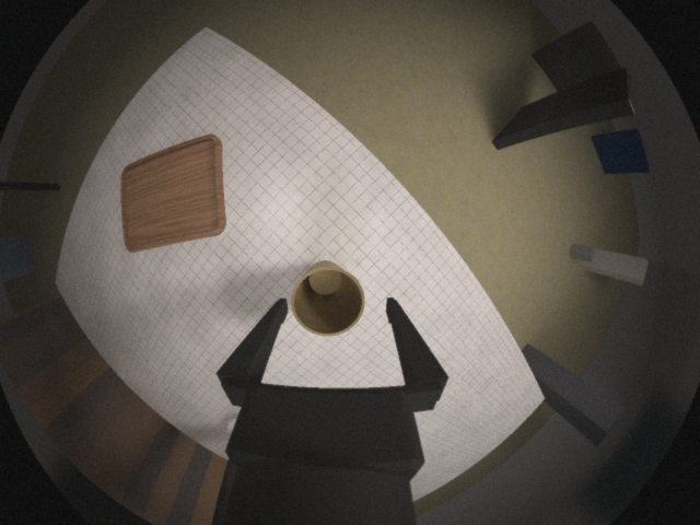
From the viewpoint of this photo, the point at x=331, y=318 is 0.248 metres away.
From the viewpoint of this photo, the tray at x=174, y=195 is 0.257 metres away.
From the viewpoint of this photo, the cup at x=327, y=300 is 0.294 metres away.
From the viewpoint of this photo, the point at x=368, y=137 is 1.054 metres away.
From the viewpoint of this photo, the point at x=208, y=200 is 0.267 metres away.
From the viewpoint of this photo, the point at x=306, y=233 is 0.297 metres away.
